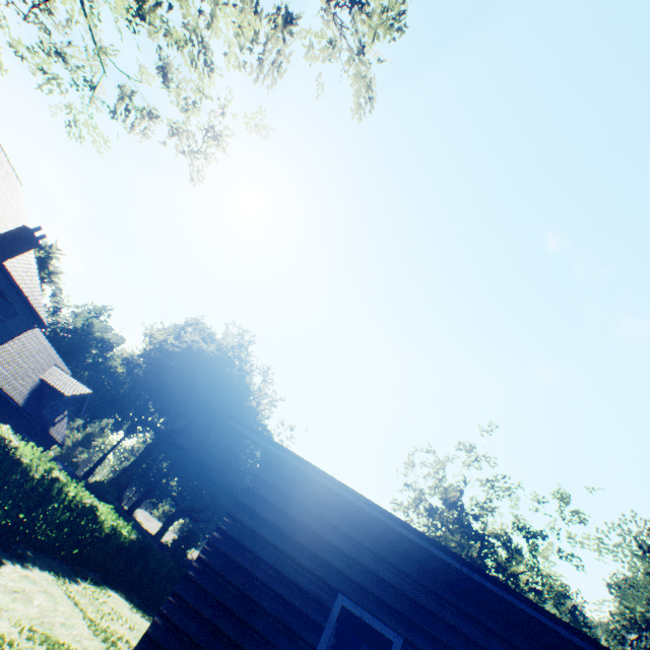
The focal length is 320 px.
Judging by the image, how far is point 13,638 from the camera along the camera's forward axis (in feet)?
22.3

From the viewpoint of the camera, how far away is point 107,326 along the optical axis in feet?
226

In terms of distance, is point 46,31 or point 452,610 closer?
point 452,610

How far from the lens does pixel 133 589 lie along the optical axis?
20.7 m

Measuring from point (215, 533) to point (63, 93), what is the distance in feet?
35.8

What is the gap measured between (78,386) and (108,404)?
34977mm

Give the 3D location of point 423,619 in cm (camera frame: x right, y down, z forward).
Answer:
(144, 432, 478)

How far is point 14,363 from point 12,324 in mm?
4053

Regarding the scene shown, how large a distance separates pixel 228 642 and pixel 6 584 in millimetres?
9030

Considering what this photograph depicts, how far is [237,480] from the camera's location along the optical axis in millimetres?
59125

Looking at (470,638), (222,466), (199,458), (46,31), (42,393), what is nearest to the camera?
(470,638)

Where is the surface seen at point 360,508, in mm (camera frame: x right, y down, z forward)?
(497, 2598, 4605)

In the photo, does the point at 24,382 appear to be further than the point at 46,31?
Yes

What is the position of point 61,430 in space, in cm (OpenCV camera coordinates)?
(-1978, 789, 2439)

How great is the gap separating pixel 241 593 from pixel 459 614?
3264mm

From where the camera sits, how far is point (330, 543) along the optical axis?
525cm

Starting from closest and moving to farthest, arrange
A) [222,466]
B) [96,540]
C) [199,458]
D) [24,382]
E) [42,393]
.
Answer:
[96,540], [24,382], [42,393], [222,466], [199,458]

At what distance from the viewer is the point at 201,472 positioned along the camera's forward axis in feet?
186

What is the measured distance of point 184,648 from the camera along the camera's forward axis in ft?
13.9

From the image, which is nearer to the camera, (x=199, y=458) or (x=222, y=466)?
(x=222, y=466)

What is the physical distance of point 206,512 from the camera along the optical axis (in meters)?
63.6

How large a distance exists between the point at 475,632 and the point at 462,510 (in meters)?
30.8

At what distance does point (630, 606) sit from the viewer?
39469mm
